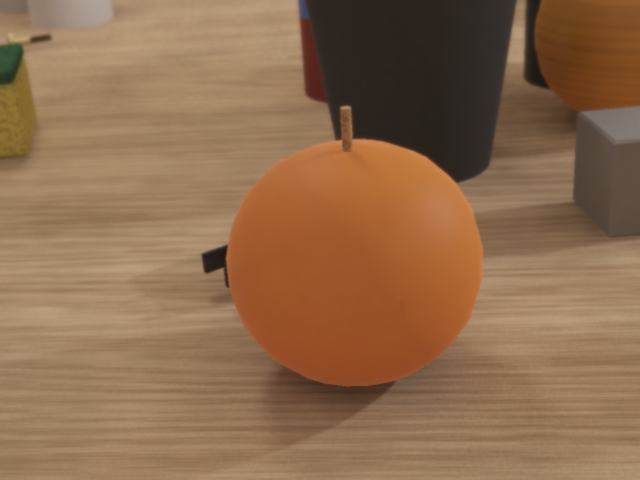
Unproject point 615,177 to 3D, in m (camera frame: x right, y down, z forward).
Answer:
(0.091, -0.019, 0.283)

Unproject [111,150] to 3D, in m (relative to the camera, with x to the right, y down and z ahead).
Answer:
(-0.092, -0.039, 0.407)

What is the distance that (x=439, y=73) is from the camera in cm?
31.8

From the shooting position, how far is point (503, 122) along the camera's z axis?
0.41 metres

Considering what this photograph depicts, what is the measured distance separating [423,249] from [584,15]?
0.20 m

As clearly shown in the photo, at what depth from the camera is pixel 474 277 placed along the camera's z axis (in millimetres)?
211

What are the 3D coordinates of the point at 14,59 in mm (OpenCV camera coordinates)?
(-136, -80, 411)

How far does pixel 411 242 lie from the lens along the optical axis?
19.7 cm

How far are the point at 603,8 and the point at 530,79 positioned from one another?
105mm

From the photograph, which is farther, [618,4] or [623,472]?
[618,4]

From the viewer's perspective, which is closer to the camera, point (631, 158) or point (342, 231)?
point (342, 231)

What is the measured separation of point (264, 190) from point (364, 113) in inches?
5.11

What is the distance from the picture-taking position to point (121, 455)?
20.7 centimetres

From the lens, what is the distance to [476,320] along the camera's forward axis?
9.90 inches

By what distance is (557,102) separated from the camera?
0.43 m

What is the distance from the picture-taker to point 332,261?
0.639ft

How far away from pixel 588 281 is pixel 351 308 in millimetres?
101

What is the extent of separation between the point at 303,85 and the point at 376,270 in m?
0.30

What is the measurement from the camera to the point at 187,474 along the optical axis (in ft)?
0.66

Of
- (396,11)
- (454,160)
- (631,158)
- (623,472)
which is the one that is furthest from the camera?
(454,160)

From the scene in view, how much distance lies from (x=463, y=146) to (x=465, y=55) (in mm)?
35

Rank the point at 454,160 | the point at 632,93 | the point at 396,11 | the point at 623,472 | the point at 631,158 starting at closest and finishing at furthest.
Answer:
the point at 623,472 < the point at 631,158 < the point at 396,11 < the point at 454,160 < the point at 632,93

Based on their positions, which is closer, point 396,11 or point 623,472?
point 623,472
